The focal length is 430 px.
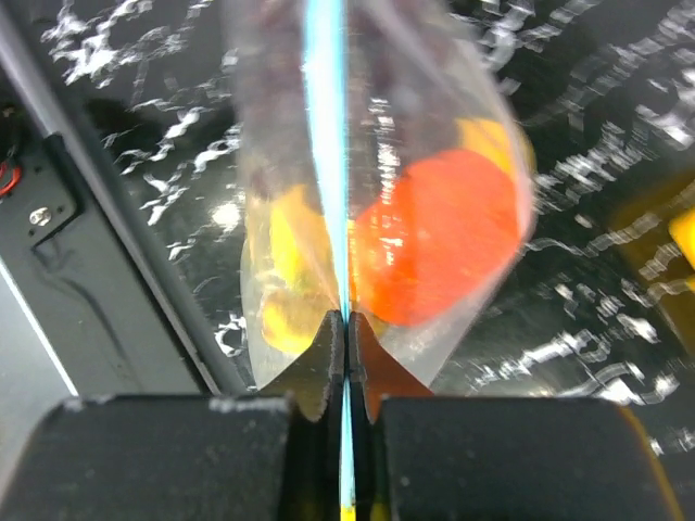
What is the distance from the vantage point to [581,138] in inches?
10.78

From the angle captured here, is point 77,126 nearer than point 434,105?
No

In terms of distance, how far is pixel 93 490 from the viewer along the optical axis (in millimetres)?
29

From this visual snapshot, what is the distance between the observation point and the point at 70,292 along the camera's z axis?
1.260 feet

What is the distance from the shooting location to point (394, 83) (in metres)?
0.288

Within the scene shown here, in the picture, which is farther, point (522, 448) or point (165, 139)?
point (165, 139)

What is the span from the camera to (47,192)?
36.8 centimetres

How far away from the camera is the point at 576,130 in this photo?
0.898 feet

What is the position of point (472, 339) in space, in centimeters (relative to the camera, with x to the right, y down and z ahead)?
(8.8, 5.4, 30.9)

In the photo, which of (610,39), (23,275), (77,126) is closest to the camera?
(610,39)

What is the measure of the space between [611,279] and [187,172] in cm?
32.4

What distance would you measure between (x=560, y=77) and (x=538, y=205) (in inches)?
3.25

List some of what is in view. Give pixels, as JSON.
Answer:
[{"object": "zipper", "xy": [324, 130]}]

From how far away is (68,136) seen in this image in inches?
14.45

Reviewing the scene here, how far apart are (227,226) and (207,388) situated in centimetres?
14.5

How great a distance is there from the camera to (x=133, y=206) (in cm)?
36.1

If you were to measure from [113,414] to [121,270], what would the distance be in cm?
38.4

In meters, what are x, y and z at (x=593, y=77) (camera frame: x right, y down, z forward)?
(0.153, -0.119, 0.267)
